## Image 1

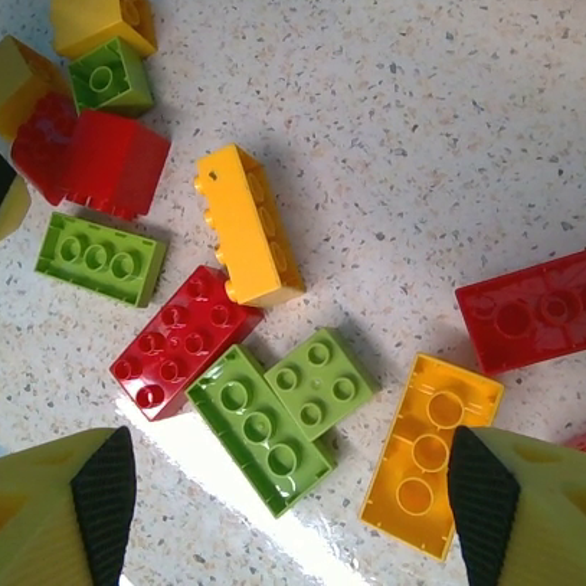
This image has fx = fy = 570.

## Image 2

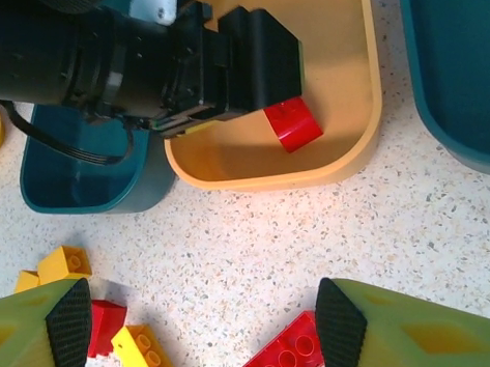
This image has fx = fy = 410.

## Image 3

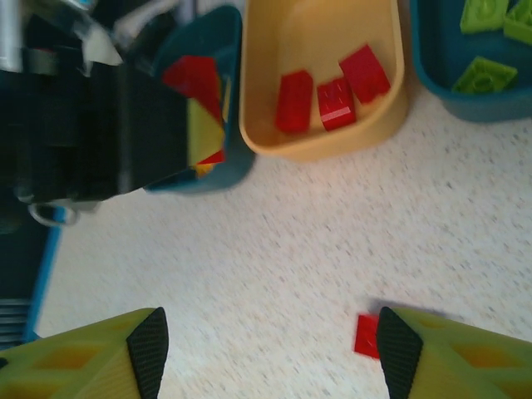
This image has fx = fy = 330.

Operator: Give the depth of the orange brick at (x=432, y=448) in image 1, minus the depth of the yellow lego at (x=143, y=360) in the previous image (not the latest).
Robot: -4.6 in
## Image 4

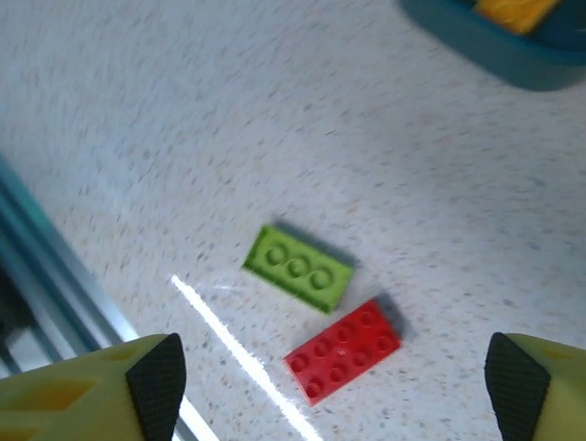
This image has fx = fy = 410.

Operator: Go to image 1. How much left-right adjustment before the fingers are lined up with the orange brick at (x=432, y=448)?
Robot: right: 2.0 in
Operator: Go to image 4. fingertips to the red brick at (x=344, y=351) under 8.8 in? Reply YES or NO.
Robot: YES
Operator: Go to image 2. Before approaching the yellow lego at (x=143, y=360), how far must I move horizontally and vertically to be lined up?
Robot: left: 1.7 in, then down: 8.5 in
